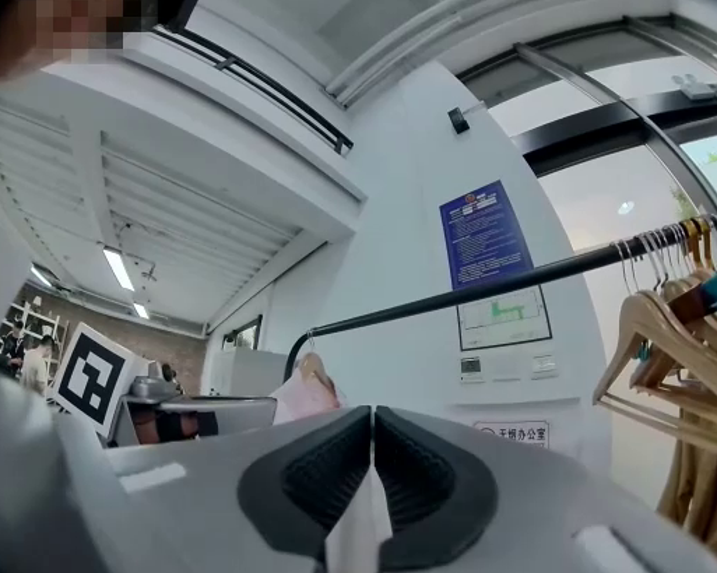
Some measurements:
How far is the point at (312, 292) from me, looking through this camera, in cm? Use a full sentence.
The camera is separated from the point at (312, 292) by 156.3cm.
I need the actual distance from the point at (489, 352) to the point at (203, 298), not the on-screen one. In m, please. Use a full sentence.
The distance of the point at (489, 352) from the point at (203, 298) is about 4.220m.
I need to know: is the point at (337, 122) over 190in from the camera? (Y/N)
N.
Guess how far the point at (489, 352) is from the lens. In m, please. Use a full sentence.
Looking through the camera, the point at (489, 352) is about 0.567m away.
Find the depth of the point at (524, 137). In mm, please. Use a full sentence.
The depth of the point at (524, 137) is 921mm.
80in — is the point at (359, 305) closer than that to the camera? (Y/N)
Y.
